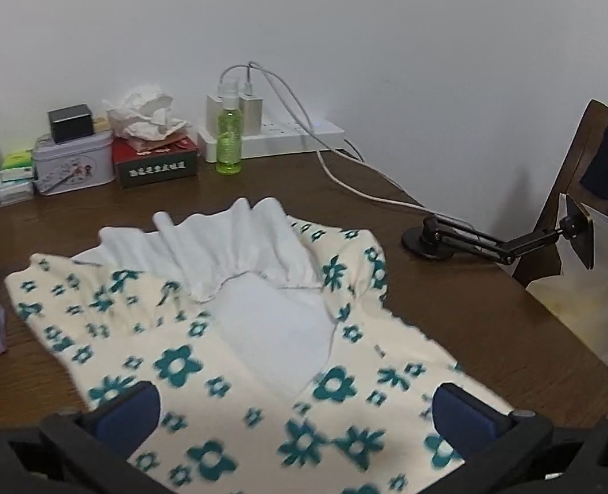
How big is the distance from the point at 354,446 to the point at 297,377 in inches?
2.50

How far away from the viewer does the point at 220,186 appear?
0.521 meters

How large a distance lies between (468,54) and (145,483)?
870mm

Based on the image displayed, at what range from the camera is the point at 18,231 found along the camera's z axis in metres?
0.410

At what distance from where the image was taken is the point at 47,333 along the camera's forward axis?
0.272 meters

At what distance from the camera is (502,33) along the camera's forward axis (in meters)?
0.741

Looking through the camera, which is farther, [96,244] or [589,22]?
[589,22]

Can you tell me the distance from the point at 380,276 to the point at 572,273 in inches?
18.20

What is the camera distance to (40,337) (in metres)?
0.270

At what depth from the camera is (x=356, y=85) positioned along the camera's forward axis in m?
0.681

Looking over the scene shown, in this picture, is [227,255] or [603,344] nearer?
[227,255]

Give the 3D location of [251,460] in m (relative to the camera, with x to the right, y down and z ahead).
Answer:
(-0.029, 0.118, 0.217)

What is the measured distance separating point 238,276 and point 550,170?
105.7 centimetres

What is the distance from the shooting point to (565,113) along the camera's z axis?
0.963 m

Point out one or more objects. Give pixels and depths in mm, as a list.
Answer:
- pale tin (72, 166): 475 mm
- dark red tissue box (155, 157): 506 mm
- green bottle (229, 137): 536 mm
- white power strip (293, 134): 622 mm
- black articulated holder (488, 238): 453 mm
- dark wood-grain table (413, 284): 392 mm

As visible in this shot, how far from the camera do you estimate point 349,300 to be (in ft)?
1.063

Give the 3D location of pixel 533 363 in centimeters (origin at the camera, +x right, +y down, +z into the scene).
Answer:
(19.2, 9.4, 31.3)

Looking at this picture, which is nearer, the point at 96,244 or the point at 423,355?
the point at 423,355
